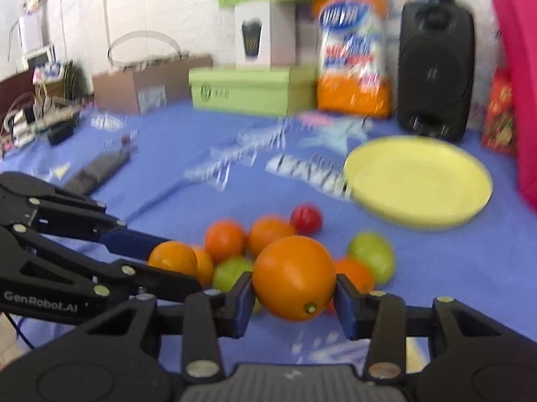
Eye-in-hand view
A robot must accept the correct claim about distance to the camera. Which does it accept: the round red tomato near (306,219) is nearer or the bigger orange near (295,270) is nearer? the bigger orange is nearer
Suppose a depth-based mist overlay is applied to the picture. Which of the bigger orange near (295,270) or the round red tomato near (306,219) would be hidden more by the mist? the round red tomato
